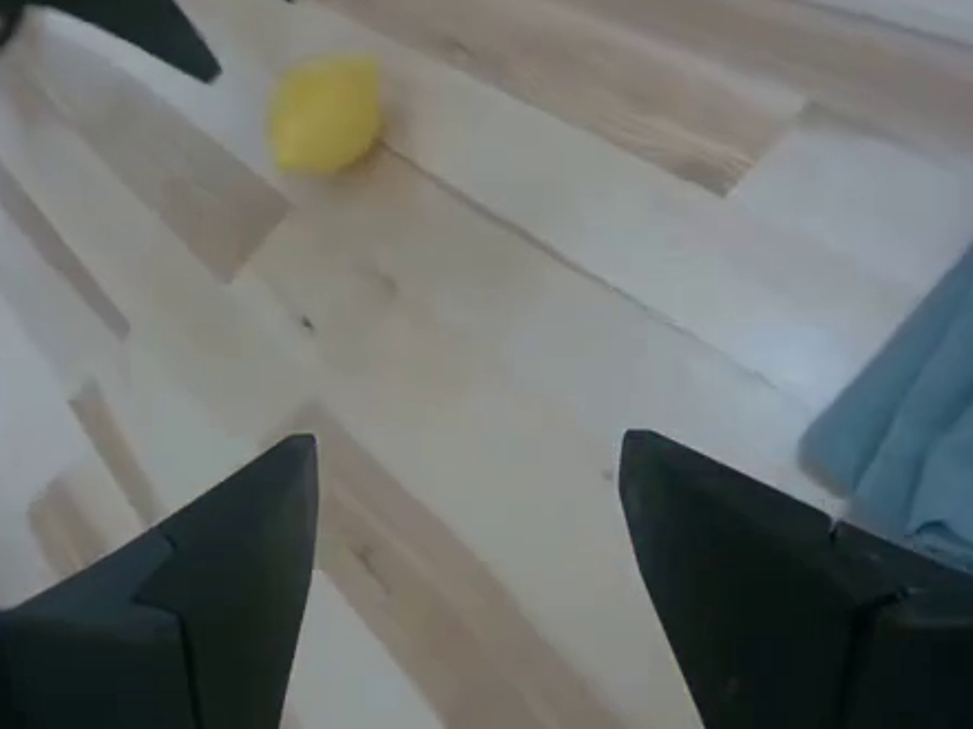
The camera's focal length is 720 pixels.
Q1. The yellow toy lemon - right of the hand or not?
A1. no

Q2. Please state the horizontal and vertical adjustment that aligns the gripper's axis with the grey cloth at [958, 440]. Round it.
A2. right 12 centimetres and down 3 centimetres

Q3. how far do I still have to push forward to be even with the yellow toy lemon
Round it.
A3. approximately 19 centimetres

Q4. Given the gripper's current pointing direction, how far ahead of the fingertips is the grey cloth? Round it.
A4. approximately 5 centimetres

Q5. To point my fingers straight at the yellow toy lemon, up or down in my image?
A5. up

